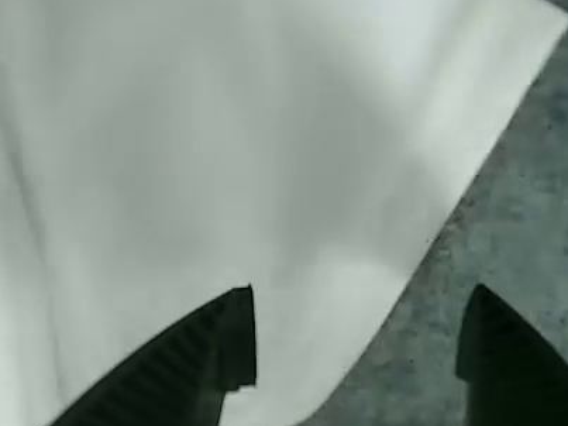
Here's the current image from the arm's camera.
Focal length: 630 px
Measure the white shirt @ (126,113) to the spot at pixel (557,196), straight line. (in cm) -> 8.9 cm.
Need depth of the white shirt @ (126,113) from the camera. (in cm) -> 12.7 cm.
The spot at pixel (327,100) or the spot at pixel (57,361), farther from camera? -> The spot at pixel (57,361).
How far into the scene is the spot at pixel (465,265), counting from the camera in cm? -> 13.7 cm.
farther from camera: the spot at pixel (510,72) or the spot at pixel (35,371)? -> The spot at pixel (35,371).
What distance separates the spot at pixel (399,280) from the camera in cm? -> 13.9 cm.
